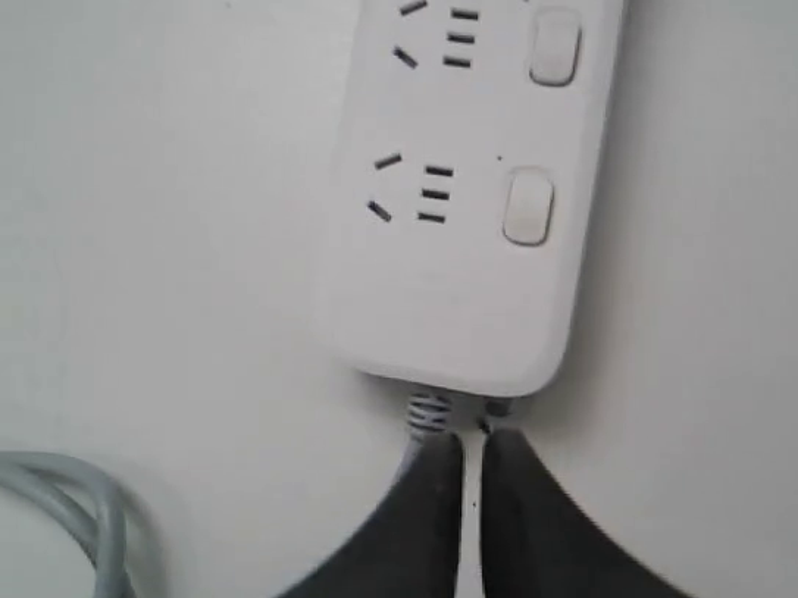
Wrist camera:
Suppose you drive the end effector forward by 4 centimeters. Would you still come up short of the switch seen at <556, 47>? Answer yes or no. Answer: yes
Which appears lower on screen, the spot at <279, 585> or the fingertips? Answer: The spot at <279, 585> is lower in the camera image.
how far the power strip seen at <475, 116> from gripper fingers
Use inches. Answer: The gap is 4 inches.
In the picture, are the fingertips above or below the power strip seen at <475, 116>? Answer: The fingertips appear below the power strip seen at <475, 116> in the picture.
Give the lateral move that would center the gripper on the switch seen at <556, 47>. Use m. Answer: Probably 0.02 meters to the right.
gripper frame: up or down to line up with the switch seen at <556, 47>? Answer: Go up.
